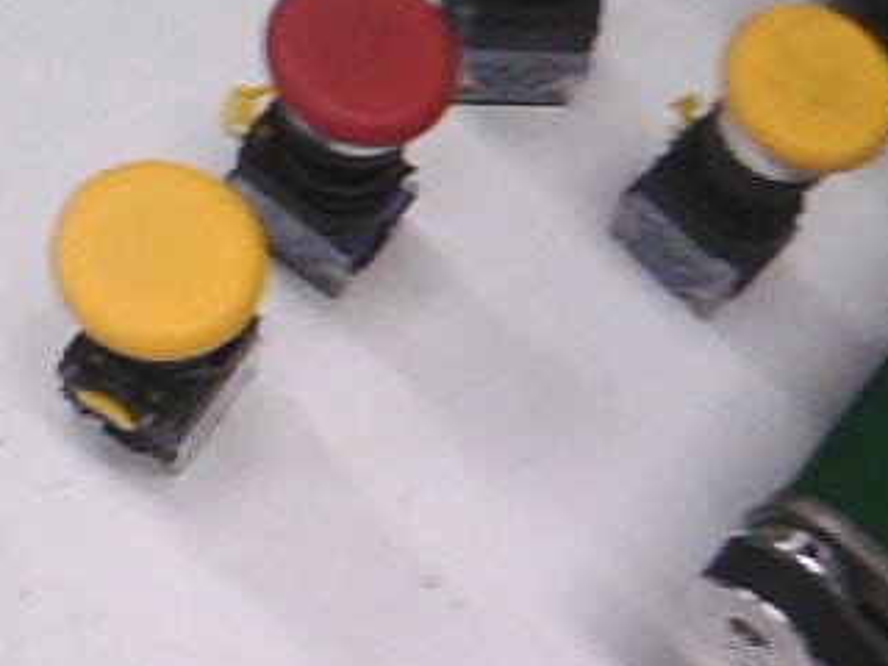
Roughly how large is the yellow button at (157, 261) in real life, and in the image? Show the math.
Real size ≈ 3.7 cm
Edge pixels: (62, 285), (262, 235)
Apparent size = √((262 − 62)² + (285 − 235)²) = 206 px
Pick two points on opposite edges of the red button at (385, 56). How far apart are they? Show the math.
Real size ≈ 3.7 cm
Edge pixels: (267, 56), (456, 56)
Apparent size = 456 − 267 = 189 px
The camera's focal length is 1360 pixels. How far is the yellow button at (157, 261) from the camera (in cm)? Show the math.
Distance from the camera = focal length × real size ÷ apparent size = 1360 × 3.7 ÷ 206 = 24.4 cm
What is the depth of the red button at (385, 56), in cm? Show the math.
Distance from the camera = focal length × real size ÷ apparent size = 1360 × 3.7 ÷ 189 = 26.6 cm
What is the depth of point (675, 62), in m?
0.365
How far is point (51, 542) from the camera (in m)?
0.300
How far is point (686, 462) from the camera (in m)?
0.333
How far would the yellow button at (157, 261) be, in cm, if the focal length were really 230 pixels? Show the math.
Distance from the camera = focal length × real size ÷ apparent size = 230 × 3.7 ÷ 206 = 4.1 cm
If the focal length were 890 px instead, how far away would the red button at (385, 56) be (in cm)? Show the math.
Distance from the camera = focal length × real size ÷ apparent size = 890 × 3.7 ÷ 189 = 17.4 cm
